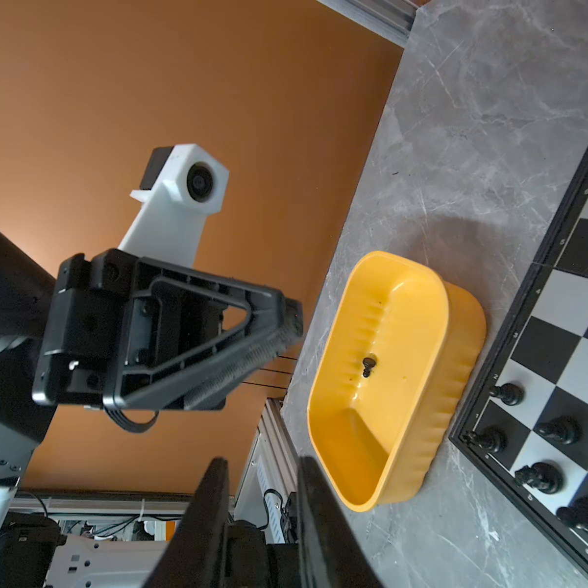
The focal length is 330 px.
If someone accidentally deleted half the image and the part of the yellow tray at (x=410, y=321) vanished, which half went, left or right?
right

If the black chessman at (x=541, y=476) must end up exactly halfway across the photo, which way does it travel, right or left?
left

